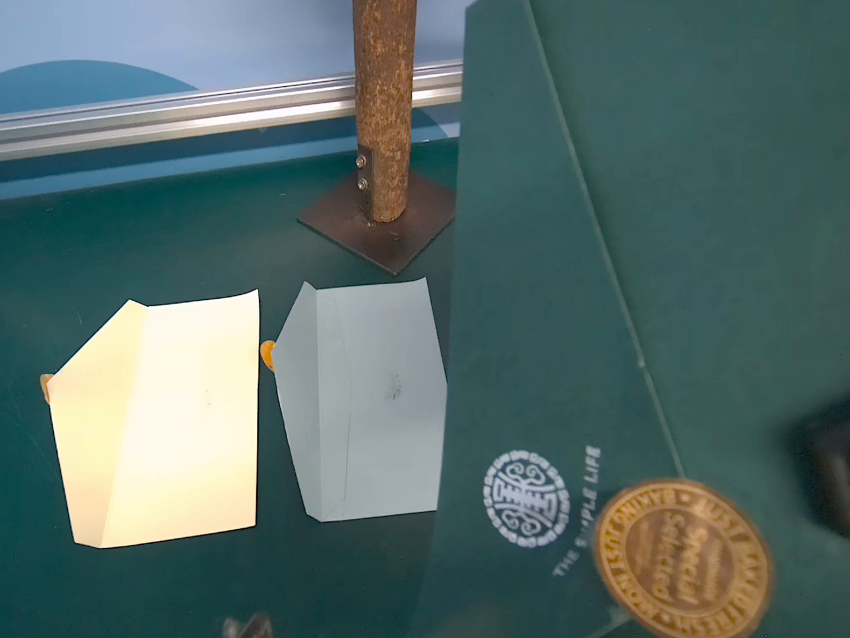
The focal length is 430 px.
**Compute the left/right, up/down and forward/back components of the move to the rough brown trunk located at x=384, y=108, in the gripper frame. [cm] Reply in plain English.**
In the gripper frame, the offset from the fingertips to the rough brown trunk located at x=384, y=108 is 0.5cm to the right, 11.5cm up and 35.3cm forward.

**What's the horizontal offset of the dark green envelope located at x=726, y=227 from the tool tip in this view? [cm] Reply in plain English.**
For the fingers to line up with the dark green envelope located at x=726, y=227, the hand should shift 5.8cm to the right.

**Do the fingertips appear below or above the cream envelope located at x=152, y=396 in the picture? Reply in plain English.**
In the picture, the fingertips are below the cream envelope located at x=152, y=396.

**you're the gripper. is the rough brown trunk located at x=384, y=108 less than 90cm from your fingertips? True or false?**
True.

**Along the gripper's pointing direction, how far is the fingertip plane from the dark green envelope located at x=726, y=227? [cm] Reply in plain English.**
The approach-axis offset between the TCP and the dark green envelope located at x=726, y=227 is 1.2cm.

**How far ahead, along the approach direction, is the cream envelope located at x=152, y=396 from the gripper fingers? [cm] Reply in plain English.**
Counting only the direction the gripper points, the cream envelope located at x=152, y=396 is ahead of the jaw tips by 25.3cm.

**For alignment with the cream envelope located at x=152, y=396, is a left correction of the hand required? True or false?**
True.

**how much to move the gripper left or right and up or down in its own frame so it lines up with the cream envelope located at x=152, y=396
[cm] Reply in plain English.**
Aligning the claw with the cream envelope located at x=152, y=396 in the tool frame takes 19.1cm to the left and 8.7cm down.

